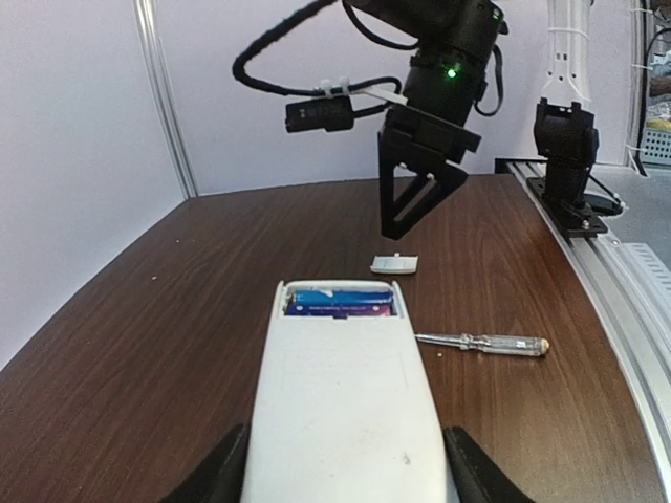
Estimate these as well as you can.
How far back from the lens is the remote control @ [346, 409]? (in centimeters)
9.2 cm
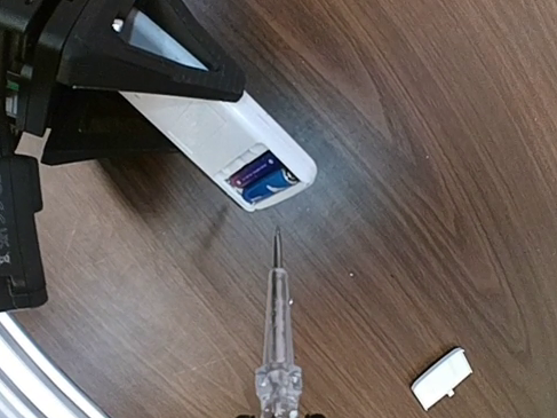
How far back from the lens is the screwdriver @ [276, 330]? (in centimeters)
10.1 cm
